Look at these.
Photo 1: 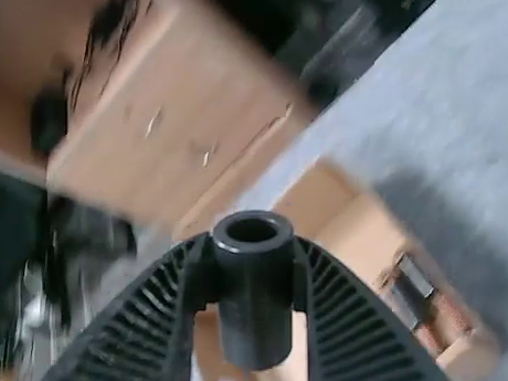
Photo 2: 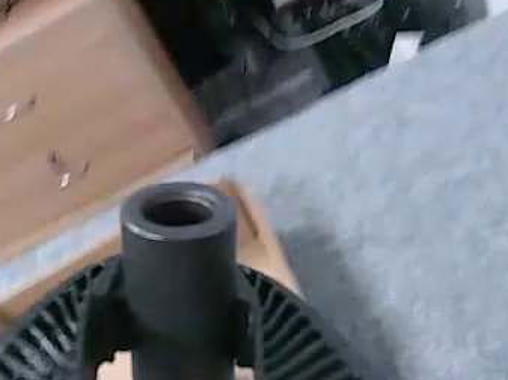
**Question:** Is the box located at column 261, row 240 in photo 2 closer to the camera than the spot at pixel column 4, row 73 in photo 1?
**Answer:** yes

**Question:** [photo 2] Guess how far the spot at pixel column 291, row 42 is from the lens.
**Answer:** about 62.4 inches

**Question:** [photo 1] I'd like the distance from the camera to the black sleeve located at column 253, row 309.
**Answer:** about 4.9 inches

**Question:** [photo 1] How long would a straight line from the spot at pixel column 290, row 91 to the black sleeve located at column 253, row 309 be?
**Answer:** about 46.7 inches

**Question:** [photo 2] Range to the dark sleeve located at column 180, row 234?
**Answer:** about 4.4 inches

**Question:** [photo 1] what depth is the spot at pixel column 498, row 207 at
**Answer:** about 13.3 inches

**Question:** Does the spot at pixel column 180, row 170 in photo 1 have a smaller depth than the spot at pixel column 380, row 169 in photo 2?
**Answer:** no

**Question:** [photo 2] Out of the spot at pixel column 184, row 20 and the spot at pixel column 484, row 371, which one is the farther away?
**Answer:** the spot at pixel column 184, row 20

